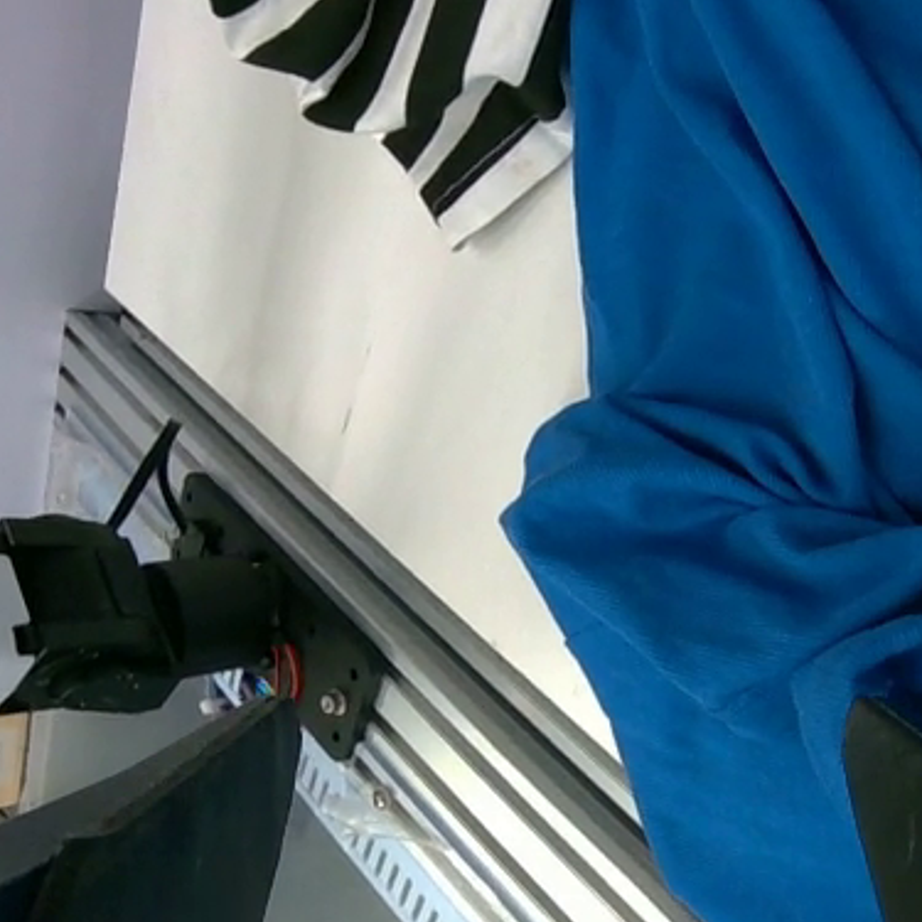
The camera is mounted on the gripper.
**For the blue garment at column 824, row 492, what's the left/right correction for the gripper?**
Right 7.2 centimeters

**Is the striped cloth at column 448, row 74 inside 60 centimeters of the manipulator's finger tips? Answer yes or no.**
Yes

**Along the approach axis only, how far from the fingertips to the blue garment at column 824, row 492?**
About 11.6 centimeters

